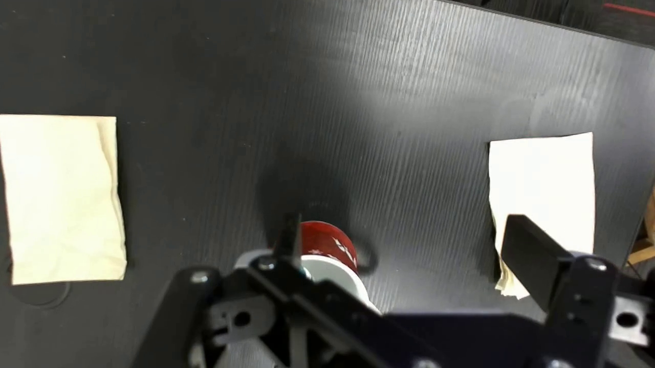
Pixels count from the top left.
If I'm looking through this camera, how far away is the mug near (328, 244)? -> It's about 333 mm away.
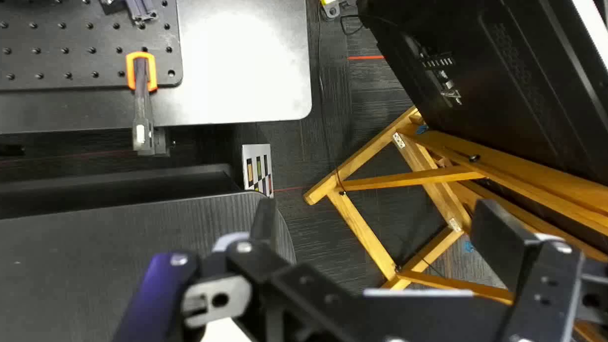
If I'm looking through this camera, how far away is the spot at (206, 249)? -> It's about 454 mm away.
